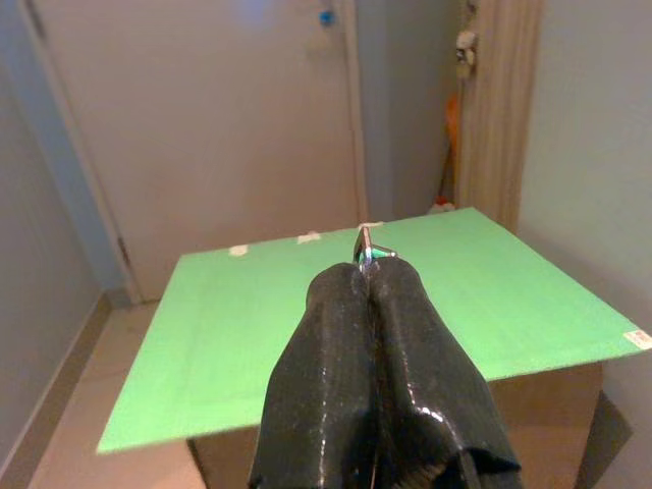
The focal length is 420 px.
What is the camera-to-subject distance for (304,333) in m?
0.07

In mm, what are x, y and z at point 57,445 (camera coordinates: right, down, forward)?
(-634, 462, 967)

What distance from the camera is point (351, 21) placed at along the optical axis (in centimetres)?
119.6

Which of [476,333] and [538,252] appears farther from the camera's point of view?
[538,252]

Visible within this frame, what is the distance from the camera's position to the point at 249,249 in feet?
2.60

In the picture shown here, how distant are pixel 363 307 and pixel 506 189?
0.97 meters

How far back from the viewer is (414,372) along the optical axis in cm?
6.0

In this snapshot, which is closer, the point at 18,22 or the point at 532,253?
the point at 532,253

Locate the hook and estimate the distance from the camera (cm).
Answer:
(326,17), 117.9 cm

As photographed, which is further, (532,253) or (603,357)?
(532,253)

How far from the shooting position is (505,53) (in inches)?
34.36

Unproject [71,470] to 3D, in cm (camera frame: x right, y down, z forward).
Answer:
(-56.2, 48.6, 90.6)

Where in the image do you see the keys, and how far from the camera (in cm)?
(367, 247), 10.2 cm

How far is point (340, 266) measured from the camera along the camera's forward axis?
0.09 meters

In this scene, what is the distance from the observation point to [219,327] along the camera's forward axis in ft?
1.87

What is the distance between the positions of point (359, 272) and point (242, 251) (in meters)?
0.71

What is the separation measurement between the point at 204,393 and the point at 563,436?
44.6cm

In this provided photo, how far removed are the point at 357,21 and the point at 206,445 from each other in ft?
3.86

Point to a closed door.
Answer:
[214, 121]

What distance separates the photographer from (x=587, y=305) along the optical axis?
0.53 meters
